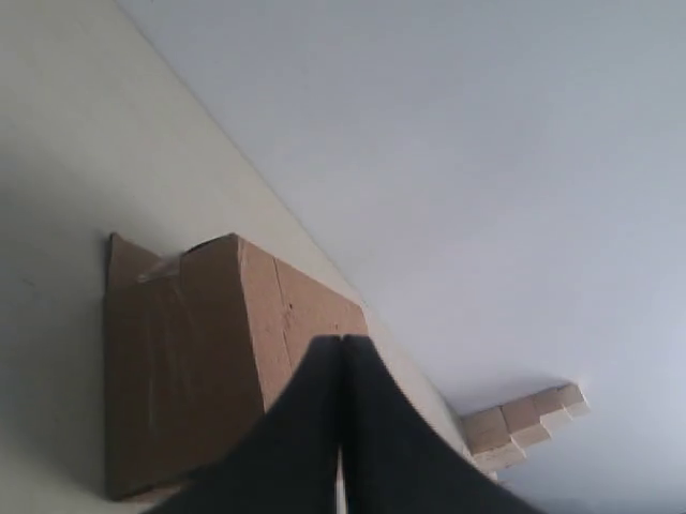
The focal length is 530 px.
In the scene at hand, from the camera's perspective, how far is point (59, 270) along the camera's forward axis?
1.105ft

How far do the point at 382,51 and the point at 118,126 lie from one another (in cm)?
30.7

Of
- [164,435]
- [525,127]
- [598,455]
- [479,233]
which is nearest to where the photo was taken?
[164,435]

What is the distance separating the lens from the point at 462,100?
65.0cm

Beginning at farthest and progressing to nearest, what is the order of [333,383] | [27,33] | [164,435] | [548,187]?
[548,187]
[27,33]
[164,435]
[333,383]

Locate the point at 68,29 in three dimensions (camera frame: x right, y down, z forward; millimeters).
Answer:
(-245, -184, 480)

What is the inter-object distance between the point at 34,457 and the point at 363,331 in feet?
0.862

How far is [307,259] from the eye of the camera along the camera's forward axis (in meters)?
0.728

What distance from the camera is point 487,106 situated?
0.655 meters

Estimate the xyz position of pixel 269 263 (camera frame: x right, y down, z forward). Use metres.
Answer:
(-0.049, 0.021, 0.362)

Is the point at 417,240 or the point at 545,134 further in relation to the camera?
the point at 417,240

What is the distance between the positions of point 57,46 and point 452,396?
0.874 meters

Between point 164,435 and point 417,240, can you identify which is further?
point 417,240

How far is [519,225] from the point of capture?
76.7cm

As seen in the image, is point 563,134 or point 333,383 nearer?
point 333,383

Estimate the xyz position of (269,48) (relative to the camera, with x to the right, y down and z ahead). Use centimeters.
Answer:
(-8.3, -21.5, 61.6)

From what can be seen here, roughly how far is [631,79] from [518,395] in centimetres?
62.9

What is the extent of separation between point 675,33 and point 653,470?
3.155ft

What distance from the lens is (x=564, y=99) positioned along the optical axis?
0.646 metres

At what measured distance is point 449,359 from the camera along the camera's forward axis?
3.149 ft

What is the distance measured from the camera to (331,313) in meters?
0.419

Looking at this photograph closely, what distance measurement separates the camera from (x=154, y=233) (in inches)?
17.51

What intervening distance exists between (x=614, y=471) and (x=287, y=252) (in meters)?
0.938
